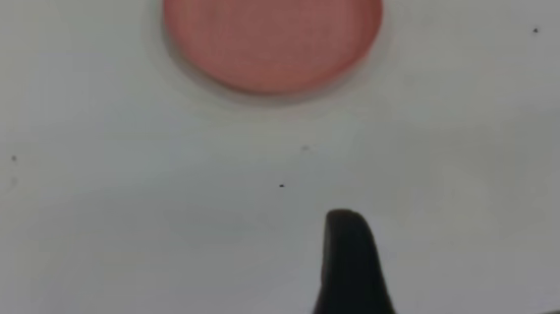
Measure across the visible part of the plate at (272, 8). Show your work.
Physical size ≈ 19.6 cm
Edges: (163, 9), (382, 9)
Size in the image = 382 - 163 = 219 px
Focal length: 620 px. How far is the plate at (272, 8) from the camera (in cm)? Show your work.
Distance from the camera = focal length × physical size / size in the image = 620 × 19.6 / 219 = 55.5 cm
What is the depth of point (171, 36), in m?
0.548
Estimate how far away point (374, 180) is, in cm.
48.9
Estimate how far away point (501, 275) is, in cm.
45.3
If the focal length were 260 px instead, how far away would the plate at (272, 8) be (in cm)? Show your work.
Distance from the camera = focal length × physical size / size in the image = 260 × 19.6 / 219 = 23.3 cm
